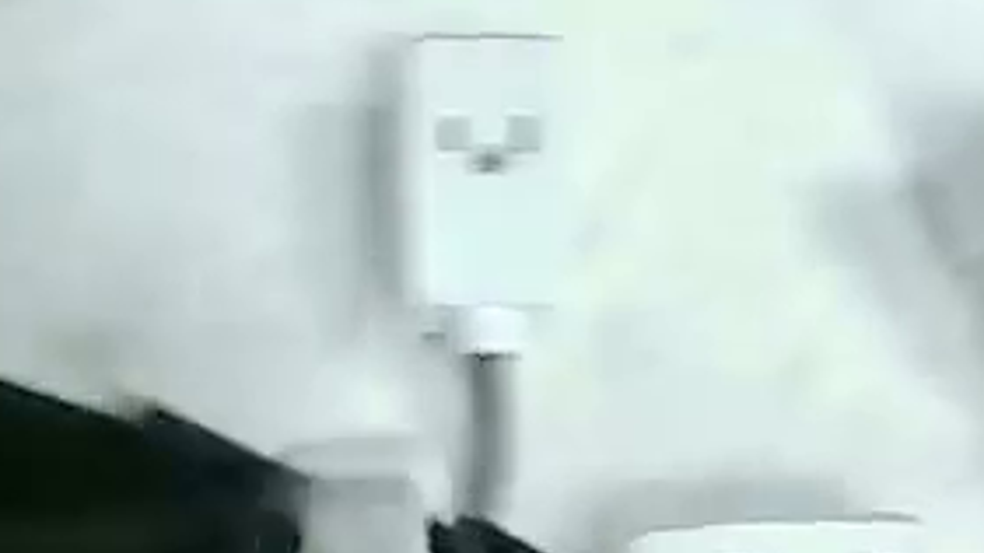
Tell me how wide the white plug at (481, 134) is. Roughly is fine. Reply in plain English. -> The breadth of the white plug at (481, 134) is about 3 cm.
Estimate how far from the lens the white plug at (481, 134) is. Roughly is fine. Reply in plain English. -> Measured from the camera, the white plug at (481, 134) is 28 cm away.
